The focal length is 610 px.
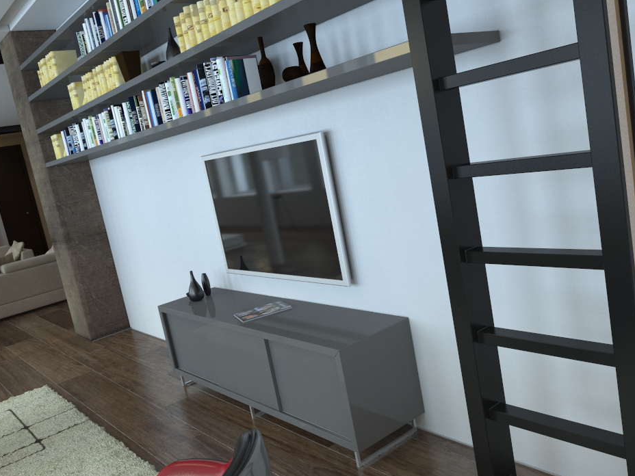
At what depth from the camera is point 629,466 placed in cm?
160

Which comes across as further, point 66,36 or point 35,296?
point 35,296

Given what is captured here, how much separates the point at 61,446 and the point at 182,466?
2208 millimetres

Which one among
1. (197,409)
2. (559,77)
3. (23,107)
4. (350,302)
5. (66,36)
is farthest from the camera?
(23,107)

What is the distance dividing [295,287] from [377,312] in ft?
2.31

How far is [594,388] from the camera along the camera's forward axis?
2233mm

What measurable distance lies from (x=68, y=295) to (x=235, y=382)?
3382mm

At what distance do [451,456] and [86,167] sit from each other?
464 centimetres

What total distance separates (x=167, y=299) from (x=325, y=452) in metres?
2.70

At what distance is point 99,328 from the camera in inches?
239

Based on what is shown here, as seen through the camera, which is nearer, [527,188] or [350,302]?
[527,188]

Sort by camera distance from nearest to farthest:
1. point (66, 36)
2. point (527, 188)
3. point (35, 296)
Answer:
point (527, 188) < point (66, 36) < point (35, 296)

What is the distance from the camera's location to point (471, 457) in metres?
2.72

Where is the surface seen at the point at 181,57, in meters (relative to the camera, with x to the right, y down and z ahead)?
(-0.72, -0.96, 3.22)

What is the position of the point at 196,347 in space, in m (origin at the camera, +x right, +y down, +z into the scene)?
(-0.80, 0.72, 4.00)

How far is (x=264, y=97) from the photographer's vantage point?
2.73 meters

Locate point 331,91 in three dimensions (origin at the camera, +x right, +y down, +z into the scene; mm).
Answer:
(69, -715, 2971)

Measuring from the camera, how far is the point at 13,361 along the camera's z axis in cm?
588

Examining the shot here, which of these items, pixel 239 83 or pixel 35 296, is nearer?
pixel 239 83

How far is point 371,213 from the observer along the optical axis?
2963 millimetres

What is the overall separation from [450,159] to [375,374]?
51.2 inches

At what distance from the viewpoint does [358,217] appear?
9.99 feet

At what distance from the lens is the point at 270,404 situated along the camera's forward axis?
333 cm
